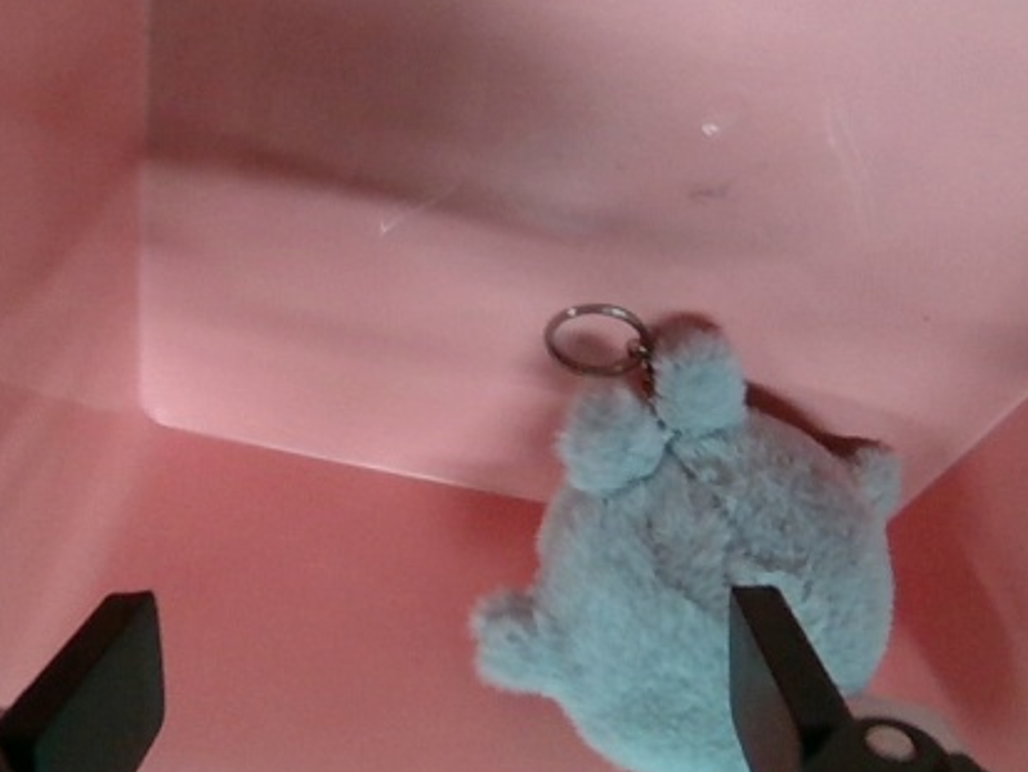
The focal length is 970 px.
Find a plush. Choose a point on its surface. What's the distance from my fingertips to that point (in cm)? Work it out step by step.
Where the fingertips would meet: pixel (445, 603), depth ~ 16.4 cm
Plush: pixel (693, 496), depth ~ 21.6 cm
Forward = object depth - fingertip depth = 21.6 - 16.4 = 5.2 cm
Right of the fingertips ~ 5.2 cm
Down from the fingertips ~ -0.5 cm
Distance = sqrt(forward**2 + right**2 + down**2) = sqrt(5.2**2 + 5.2**2 + (-0.5)**2) = 7.4 cm
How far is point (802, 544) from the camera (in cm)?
21.1
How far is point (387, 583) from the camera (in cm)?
26.4
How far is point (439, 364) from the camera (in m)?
0.246
